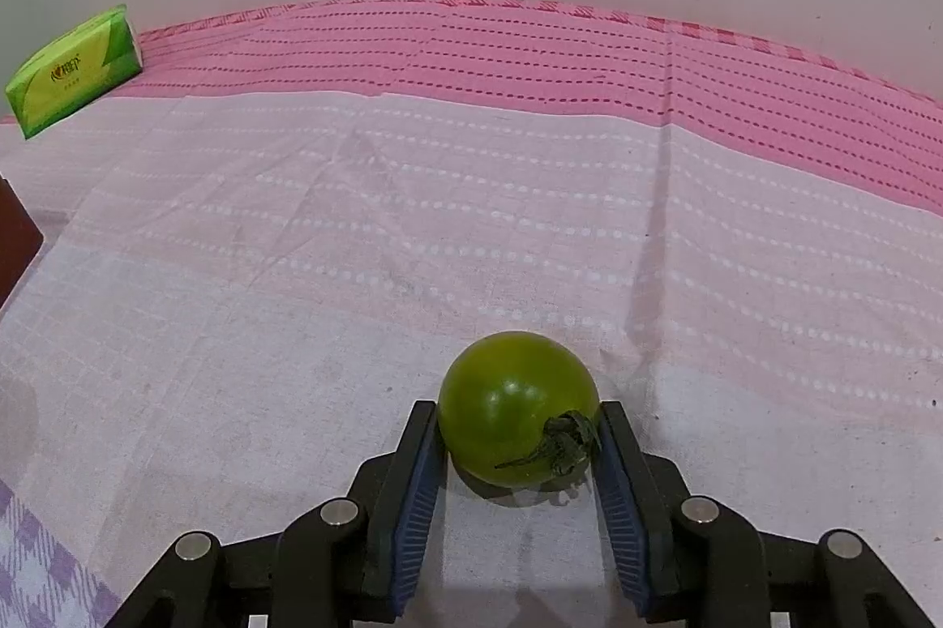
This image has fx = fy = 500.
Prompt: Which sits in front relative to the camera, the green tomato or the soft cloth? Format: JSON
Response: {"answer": "green tomato"}

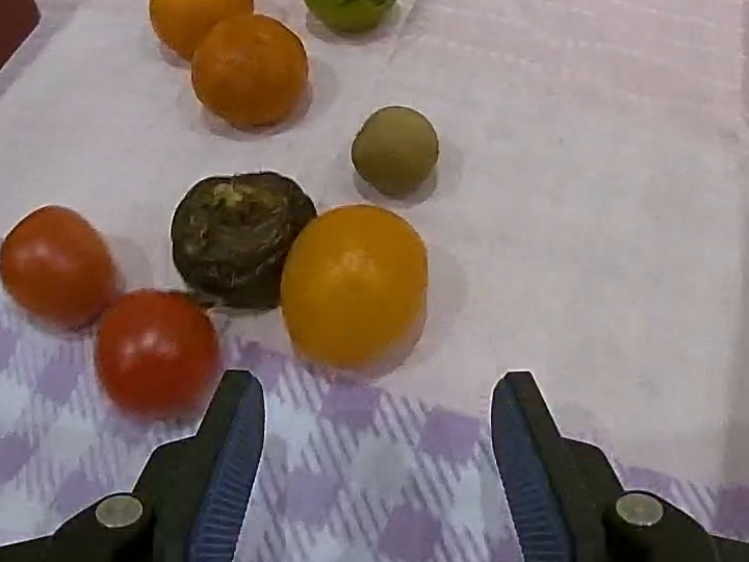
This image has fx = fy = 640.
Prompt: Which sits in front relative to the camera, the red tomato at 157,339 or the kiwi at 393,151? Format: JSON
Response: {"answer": "red tomato"}

